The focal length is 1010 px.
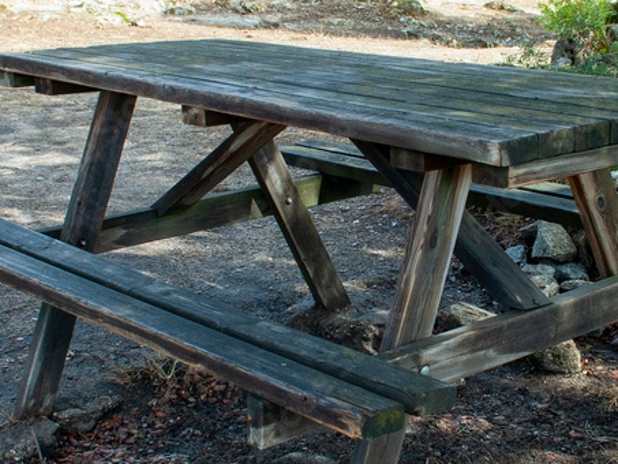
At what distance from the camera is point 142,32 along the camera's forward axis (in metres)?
12.2

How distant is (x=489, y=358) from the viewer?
2396 mm

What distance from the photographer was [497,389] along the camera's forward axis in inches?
131

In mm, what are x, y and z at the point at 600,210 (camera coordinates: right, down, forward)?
(790, -57, 2666)

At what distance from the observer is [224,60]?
347cm

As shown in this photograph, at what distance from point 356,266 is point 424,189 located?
91.6 inches

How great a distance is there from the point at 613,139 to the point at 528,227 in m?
2.38

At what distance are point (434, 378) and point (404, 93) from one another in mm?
864

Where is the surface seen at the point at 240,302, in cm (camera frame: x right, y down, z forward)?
(-28, 29, 424)

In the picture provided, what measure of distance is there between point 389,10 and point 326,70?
11.4 meters

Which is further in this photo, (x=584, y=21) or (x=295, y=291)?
(x=584, y=21)

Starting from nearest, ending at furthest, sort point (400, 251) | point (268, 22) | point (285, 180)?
point (285, 180), point (400, 251), point (268, 22)

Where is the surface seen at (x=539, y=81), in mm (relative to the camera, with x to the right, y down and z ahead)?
(673, -440, 2878)

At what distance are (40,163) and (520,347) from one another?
4727 mm

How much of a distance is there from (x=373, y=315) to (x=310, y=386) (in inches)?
79.4

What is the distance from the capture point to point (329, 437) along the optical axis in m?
3.07

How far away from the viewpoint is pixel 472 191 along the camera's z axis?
350 cm

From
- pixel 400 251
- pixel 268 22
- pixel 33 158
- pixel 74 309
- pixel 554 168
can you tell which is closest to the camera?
pixel 554 168

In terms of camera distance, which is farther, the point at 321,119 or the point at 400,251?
the point at 400,251

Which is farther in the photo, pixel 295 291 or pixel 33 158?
pixel 33 158

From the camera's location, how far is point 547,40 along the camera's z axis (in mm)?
12913

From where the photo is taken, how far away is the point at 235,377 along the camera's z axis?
2.16m

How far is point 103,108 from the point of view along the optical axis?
136 inches
